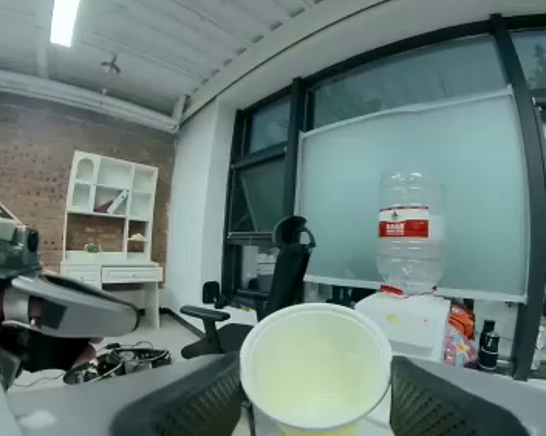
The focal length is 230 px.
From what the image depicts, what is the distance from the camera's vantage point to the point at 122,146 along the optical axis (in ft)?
9.441

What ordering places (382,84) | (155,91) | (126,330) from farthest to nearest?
(155,91) > (382,84) > (126,330)

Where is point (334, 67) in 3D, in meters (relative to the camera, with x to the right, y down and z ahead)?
(0.485, -1.310, 1.816)

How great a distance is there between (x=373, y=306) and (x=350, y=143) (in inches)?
52.27

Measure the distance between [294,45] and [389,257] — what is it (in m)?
1.914

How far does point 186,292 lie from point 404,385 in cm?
283.7

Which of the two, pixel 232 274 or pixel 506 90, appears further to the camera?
pixel 232 274

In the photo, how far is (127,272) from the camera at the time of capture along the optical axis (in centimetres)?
214.2

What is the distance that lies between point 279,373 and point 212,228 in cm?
246.3

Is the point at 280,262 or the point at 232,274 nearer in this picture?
the point at 280,262

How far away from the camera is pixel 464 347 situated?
0.762 metres

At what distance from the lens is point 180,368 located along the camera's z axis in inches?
2.69

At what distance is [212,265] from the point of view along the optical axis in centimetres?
243.6

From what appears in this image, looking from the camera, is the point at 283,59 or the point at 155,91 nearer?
the point at 283,59

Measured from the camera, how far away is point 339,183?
5.490ft

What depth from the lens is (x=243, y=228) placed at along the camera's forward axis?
2.439 m

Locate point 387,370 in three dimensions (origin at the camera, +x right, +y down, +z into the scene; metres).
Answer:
(0.045, 0.061, 0.075)

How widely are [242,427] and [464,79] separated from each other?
8.190 ft

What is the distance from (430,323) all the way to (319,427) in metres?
0.668

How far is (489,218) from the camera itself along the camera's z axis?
937 millimetres

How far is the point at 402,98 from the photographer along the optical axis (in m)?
1.408

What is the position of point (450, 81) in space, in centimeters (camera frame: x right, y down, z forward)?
(110.3, -93.8, 116.4)

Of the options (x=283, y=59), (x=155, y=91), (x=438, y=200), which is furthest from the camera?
(x=155, y=91)
